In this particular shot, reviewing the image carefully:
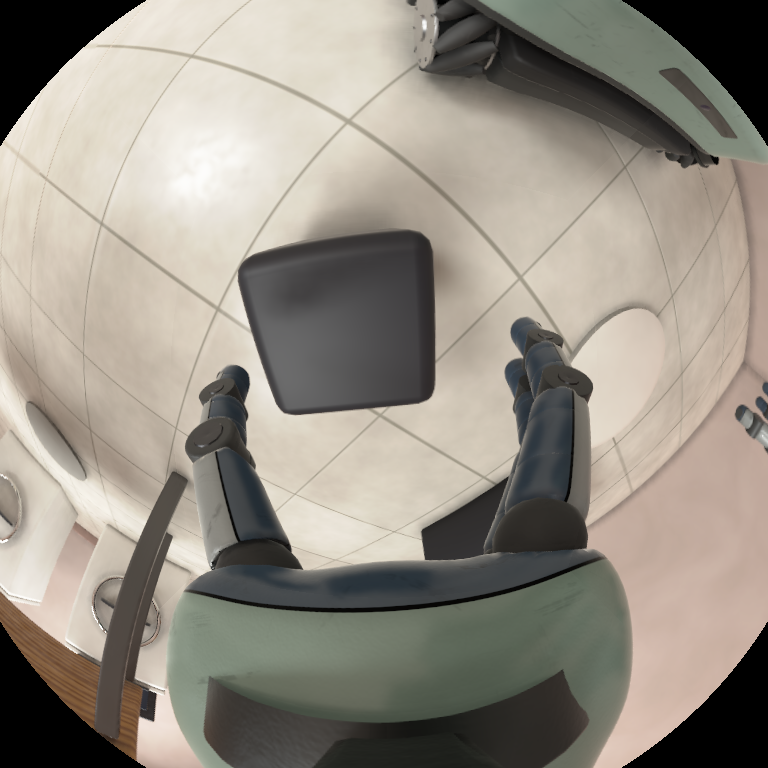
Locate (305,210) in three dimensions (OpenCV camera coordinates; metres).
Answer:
(-0.093, -0.206, 0.268)

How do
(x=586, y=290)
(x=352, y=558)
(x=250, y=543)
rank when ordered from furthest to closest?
(x=352, y=558) → (x=586, y=290) → (x=250, y=543)

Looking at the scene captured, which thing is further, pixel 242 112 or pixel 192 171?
pixel 192 171

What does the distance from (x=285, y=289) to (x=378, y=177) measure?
8.41 inches

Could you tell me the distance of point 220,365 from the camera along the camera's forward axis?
374 mm

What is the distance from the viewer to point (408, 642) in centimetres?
2.0

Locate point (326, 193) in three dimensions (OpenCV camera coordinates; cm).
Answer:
(-6.7, -22.2, 25.9)

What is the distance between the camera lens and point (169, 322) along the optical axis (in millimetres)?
326

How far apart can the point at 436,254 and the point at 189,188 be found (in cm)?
34.4

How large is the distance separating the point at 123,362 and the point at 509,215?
689mm

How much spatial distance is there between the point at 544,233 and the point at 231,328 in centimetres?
45.8

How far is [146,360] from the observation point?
35.6 cm

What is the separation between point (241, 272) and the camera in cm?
14.5

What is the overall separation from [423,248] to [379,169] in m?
0.198

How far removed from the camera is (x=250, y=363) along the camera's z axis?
37.5 centimetres

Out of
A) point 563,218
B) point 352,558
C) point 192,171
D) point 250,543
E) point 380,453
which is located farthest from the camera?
point 352,558

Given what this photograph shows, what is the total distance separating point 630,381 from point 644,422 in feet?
0.947

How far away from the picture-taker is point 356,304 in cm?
15.9

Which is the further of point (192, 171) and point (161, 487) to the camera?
point (161, 487)

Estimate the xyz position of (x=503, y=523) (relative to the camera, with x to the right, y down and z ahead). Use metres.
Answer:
(0.022, 0.026, 0.043)

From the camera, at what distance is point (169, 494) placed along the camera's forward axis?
468mm

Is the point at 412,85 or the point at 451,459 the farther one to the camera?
the point at 451,459

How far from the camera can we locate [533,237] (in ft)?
0.951
